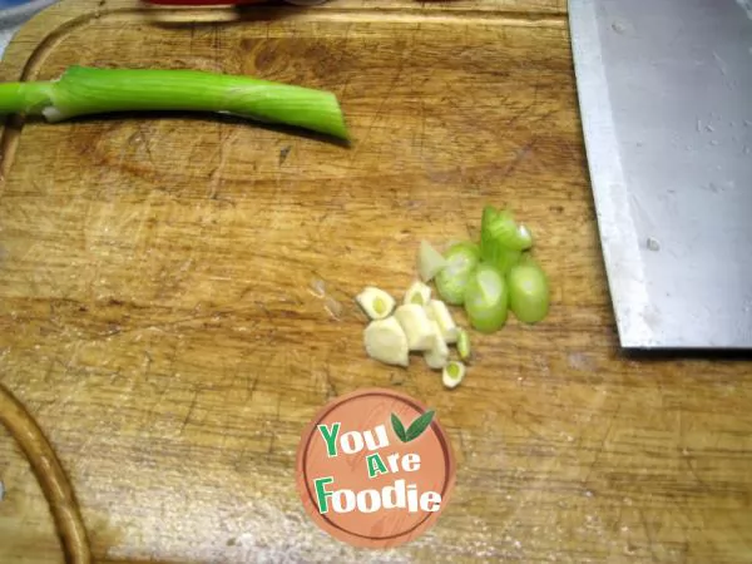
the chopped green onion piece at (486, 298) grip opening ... 0.6 inches
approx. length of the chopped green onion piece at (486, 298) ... 1.0 inches
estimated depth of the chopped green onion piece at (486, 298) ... 15.7 inches
